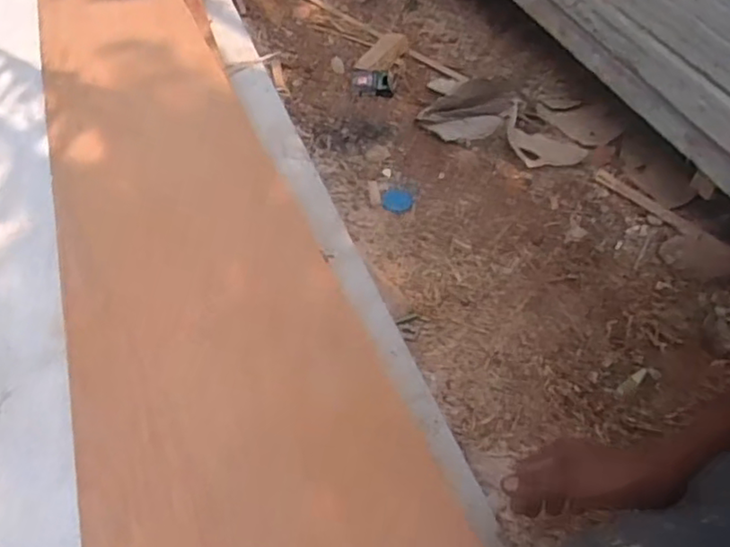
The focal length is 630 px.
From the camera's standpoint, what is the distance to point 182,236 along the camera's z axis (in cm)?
92.8

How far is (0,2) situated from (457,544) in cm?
179.2

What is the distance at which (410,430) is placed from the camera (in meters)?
0.718

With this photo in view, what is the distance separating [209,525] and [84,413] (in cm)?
25.5

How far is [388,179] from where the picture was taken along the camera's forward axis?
1215 millimetres

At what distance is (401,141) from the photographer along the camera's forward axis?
130.4 cm

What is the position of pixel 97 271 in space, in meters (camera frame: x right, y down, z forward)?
(-0.388, -0.003, 0.897)

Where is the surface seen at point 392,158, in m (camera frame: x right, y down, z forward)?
(0.054, -0.229, 1.261)

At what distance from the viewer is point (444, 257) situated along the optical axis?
1.065 m

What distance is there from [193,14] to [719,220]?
3.748 ft

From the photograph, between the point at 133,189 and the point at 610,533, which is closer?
the point at 610,533

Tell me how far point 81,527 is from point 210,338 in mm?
243

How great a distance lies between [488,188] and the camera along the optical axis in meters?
1.212

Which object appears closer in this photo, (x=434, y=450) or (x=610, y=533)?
(x=610, y=533)

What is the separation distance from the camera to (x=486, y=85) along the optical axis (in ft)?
4.225

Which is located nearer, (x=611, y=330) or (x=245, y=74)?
(x=611, y=330)

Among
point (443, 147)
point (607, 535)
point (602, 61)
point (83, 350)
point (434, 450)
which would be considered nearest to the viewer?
point (607, 535)

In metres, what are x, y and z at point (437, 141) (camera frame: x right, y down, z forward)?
(0.146, -0.269, 1.295)

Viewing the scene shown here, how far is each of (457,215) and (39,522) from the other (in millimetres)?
806

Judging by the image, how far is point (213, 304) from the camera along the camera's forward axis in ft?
2.653

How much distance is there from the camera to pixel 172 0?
1.426 meters

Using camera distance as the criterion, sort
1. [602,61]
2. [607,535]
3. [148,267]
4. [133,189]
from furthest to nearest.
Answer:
[602,61]
[133,189]
[148,267]
[607,535]

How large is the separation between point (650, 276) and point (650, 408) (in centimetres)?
26.3
